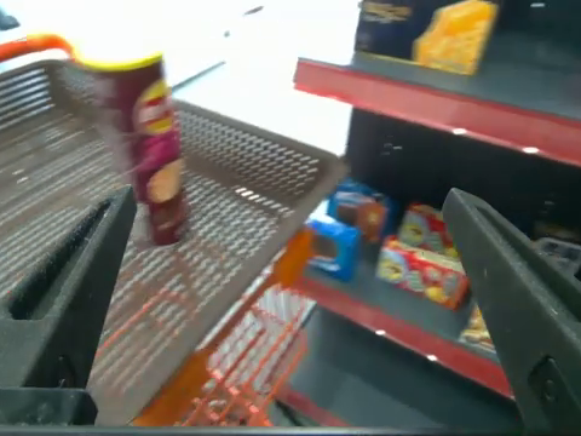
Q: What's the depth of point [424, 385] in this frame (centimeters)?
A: Looking through the camera, point [424, 385] is about 100.4 cm away.
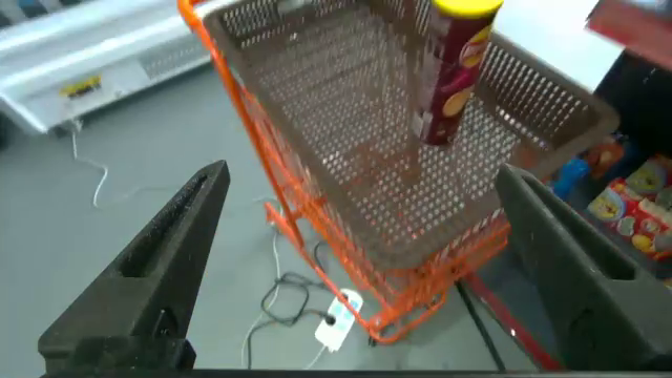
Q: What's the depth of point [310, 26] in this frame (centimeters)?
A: Looking through the camera, point [310, 26] is about 63.8 cm away.
